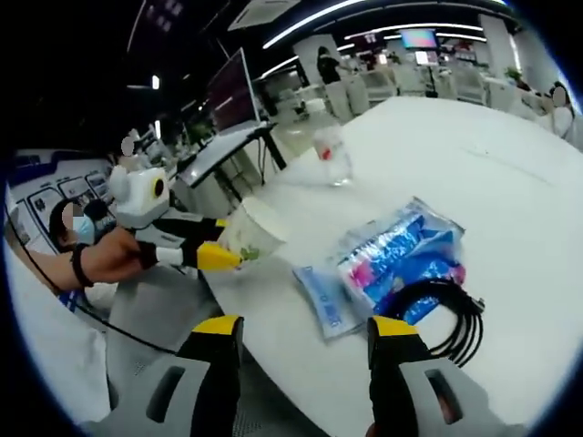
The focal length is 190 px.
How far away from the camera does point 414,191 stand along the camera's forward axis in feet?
0.956

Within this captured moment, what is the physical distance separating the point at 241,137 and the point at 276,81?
5065 millimetres

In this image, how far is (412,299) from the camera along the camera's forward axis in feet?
0.544

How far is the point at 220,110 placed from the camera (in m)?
0.568

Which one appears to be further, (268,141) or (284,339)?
(268,141)

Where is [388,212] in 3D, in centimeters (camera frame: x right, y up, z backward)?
(14.2, 2.3, -28.6)

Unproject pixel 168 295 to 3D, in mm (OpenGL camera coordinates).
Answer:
(-247, -129, -287)

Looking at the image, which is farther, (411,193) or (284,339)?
(411,193)

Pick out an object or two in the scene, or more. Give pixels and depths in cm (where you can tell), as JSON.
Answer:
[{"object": "monitor", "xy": [230, 96], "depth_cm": 47.3}, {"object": "bottle", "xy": [332, 155], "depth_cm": 33.0}, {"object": "coiled black cable", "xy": [446, 314]}, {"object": "blue snack packet", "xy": [387, 267], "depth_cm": 19.0}, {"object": "cup", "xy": [249, 232], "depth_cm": 19.6}]

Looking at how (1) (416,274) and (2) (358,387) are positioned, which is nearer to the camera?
(2) (358,387)

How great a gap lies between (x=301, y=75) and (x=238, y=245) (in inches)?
210.41

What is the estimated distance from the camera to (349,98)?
9.251 ft

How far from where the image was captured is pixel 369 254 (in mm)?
212

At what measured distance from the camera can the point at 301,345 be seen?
0.646 ft

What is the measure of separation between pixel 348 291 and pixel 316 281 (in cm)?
4.6

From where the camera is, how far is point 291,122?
164.84 inches

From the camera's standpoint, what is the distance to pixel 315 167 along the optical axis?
1.581 feet

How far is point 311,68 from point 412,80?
95.93 inches
